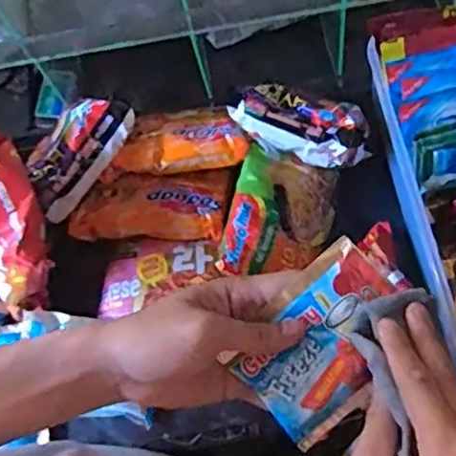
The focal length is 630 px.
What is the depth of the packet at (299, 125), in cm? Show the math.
Opposite edges: (226, 108), (367, 146)
True size ≈ 12.7 cm
Apparent size = √((367 - 226)² + (146 - 108)²) = 146 px
Distance from the camera = focal length × true size / apparent size = 630 × 12.7 / 146 = 54.8 cm
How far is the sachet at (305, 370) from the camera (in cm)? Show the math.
Opposite edges: (393, 282), (266, 409)
True size ≈ 11.4 cm
Apparent size = √((393 - 266)² + (409 - 282)²) = 180 px
Distance from the camera = focal length × true size / apparent size = 630 × 11.4 / 180 = 39.9 cm
